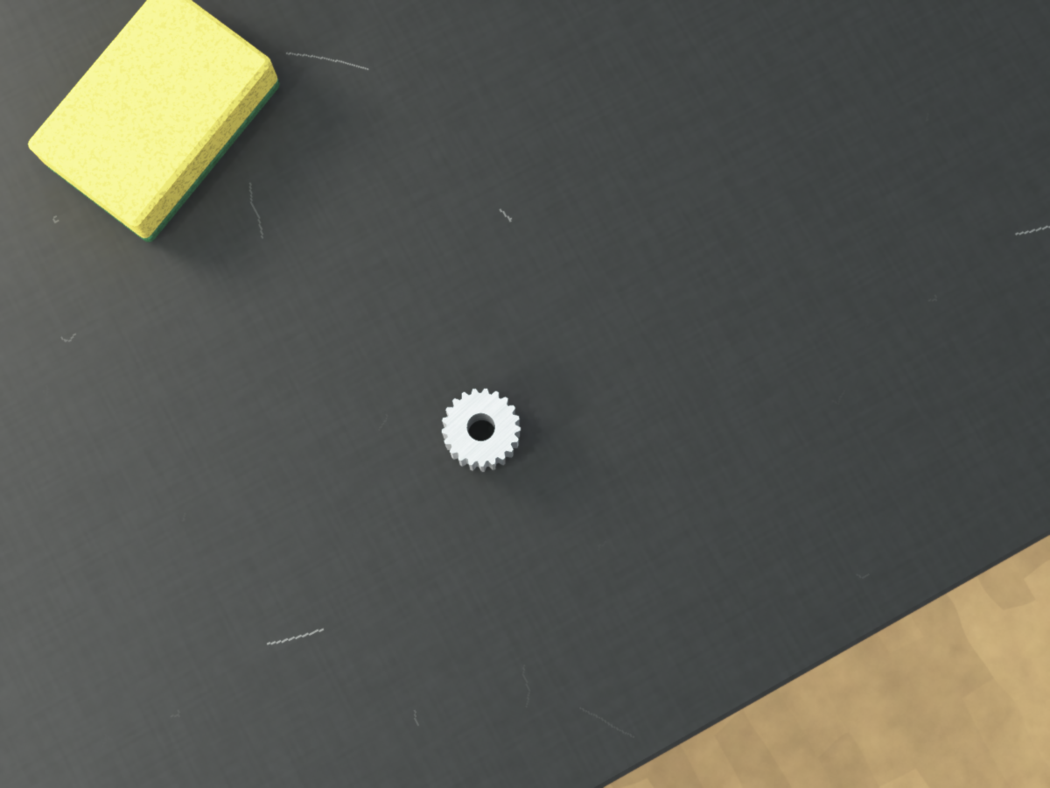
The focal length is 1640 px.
If I drew a straight line from the gear at pixel (473, 413) to the sponge at pixel (156, 113), how long would it be, in inches?
The distance is about 6.9 inches.
If I drew a straight line from the spot at pixel (276, 76) to the spot at pixel (922, 609), how long would it be, in inches?
The distance is about 42.8 inches.
If I drew a straight line from the spot at pixel (321, 83) to the spot at pixel (188, 80), how long would it be, in inches?
The distance is about 2.3 inches.
If I drew a straight line from the spot at pixel (96, 102) to the spot at pixel (1021, 135), how long would it be, in inches?
The distance is about 15.0 inches.
Given the spot at pixel (922, 609) and the sponge at pixel (156, 113), return the one closer to the camera.
It looks like the sponge at pixel (156, 113) is nearer.
Depth reading at the gear at pixel (473, 413), in inches?
25.5 inches or so.
I'd like the distance from the camera to the spot at pixel (109, 566). In inches, please.
Its depth is about 25.9 inches.
